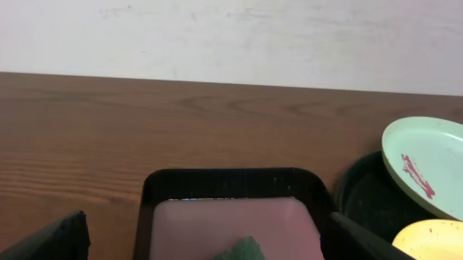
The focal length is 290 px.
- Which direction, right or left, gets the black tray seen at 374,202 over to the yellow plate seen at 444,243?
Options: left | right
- right
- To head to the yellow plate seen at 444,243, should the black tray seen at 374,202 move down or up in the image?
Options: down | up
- down
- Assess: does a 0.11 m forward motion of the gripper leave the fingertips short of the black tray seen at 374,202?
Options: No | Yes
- Yes
